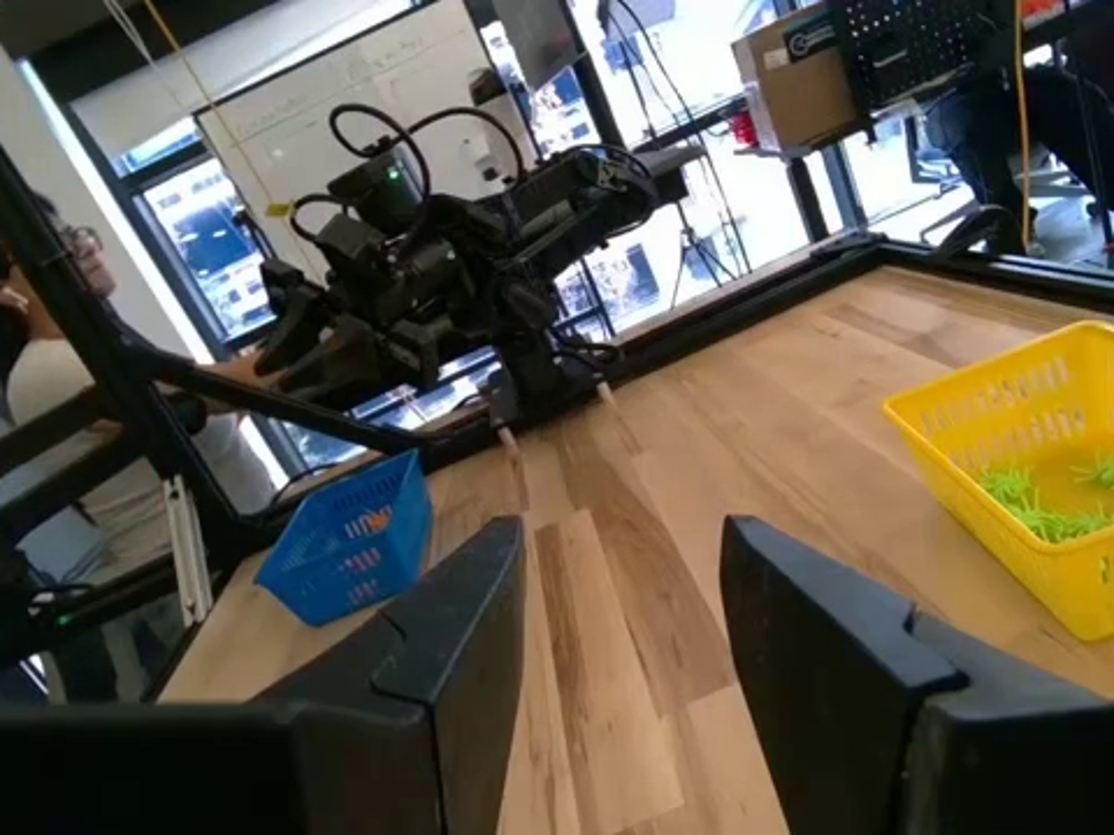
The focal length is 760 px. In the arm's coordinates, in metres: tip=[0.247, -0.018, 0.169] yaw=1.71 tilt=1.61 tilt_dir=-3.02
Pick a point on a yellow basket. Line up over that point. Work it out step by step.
Yellow basket: at (1096, 390)
Where the gripper would land: below the picture
Offset right in the picture ≈ 0.212 m
Offset up in the picture ≈ 0.262 m
Picture right, in the arm's axes = (cos(yaw), sin(yaw)) = (cos(1.71), sin(1.71)) = (-0.139, 0.990)
Picture up, in the arm's axes = (-sin(yaw), cos(yaw)) = (-0.990, -0.139)
Move = offset right * picture right + offset up * picture up = 0.212 * (-0.139, 0.990) + 0.262 * (-0.990, -0.139) = (-0.289, 0.173) m
Target = tip + move = (0.247, -0.018) + (-0.289, 0.173) = (-0.042, 0.155) m
Distance to move = sqrt((-0.289)^2 + 0.173^2) = 0.337 m
Already lined up (within 0.02 m)? 0.337 >= 0.02, so no
